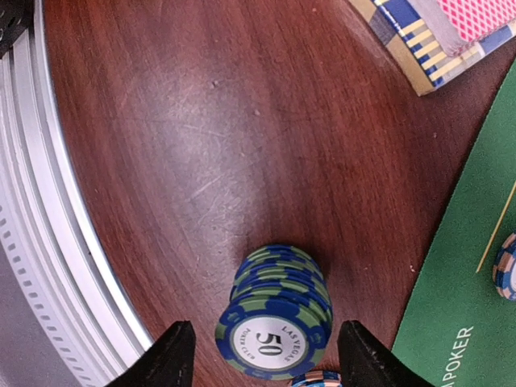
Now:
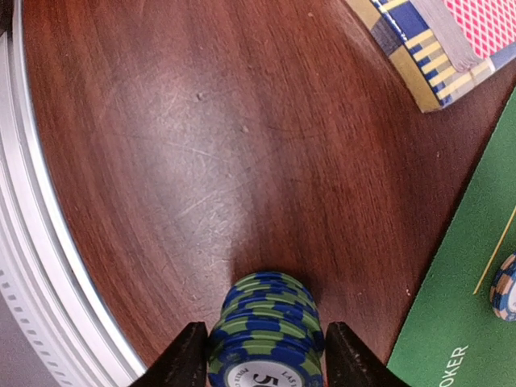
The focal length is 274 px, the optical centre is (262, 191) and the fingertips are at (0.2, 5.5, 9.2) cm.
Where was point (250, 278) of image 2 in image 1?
[261, 250]
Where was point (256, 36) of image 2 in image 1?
[266, 30]
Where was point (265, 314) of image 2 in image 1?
[276, 277]
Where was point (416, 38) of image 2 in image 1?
[409, 27]
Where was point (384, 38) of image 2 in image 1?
[381, 28]
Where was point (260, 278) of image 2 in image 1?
[271, 249]
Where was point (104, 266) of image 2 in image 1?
[121, 246]
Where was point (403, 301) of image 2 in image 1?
[407, 277]
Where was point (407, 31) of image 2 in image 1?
[401, 21]
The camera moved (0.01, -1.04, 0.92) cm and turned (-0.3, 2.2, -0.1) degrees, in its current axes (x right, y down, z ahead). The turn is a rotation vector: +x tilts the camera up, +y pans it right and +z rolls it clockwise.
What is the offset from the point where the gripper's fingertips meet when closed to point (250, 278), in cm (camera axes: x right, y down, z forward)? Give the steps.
Match in image 1: (261, 250)
Lens distortion: too large to triangulate
Depth ≈ 10.7 cm
Right of the camera = (x − centre x) × depth ÷ focal length = (250 − 262) × 10.7 ÷ 274 = -0.5 cm
Down from the camera = (y − centre y) × depth ÷ focal length = (278 − 191) × 10.7 ÷ 274 = 3.4 cm
Offset = (right, down, depth) − fingertips = (-0.5, 3.4, 10.7) − (0.2, 5.5, 9.2) = (-0.7, -2.1, 1.5) cm
Would the fingertips close on that exact spot? no
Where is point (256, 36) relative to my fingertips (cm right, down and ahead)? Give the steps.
Match in image 1: (266, 30)
Lens distortion: too large to triangulate
Depth ≈ 9.9 cm
Right of the camera ≈ -0.2 cm
Down from the camera ≈ -6.2 cm
Offset = (right, down, depth) − fingertips = (-0.2, -6.2, 9.9) − (0.2, 5.5, 9.2) = (-0.4, -11.7, 0.7) cm
Would the fingertips close on that exact spot? no
